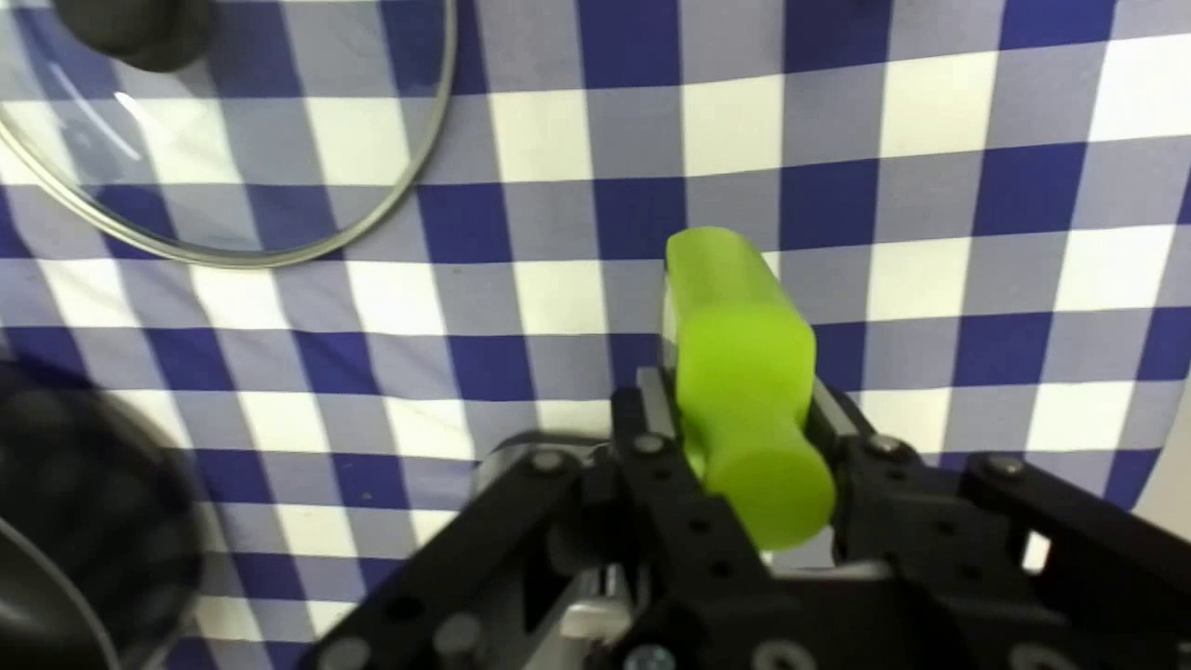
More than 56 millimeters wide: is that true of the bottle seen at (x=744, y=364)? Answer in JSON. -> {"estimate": false}
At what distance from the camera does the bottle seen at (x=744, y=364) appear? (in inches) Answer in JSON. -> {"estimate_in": 5.9}
